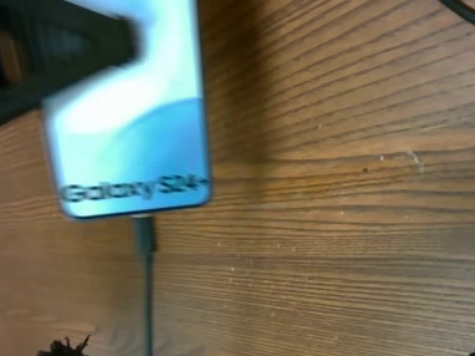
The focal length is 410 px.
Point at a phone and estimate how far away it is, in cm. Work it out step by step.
Location: (126, 122)
Opposite edges: (43, 112), (203, 99)
Size in pixels = sqrt((203 - 43)^2 + (112 - 99)^2) = 161 px
True size ≈ 7.4 cm
Depth = focal length * true size / size in pixels = 410 * 7.4 / 161 = 18.8 cm
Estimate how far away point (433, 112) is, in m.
0.21
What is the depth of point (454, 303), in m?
0.23
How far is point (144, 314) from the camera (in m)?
0.41
